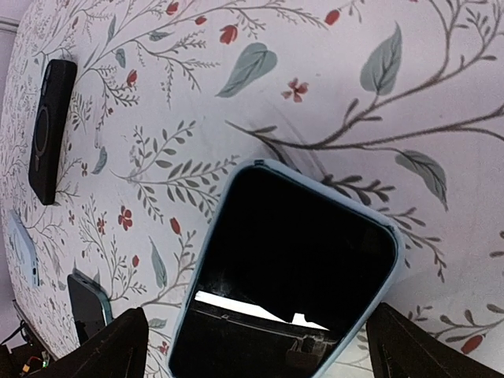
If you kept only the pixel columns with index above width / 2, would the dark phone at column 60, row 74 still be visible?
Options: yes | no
no
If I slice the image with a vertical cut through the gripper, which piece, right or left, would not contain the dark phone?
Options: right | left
right
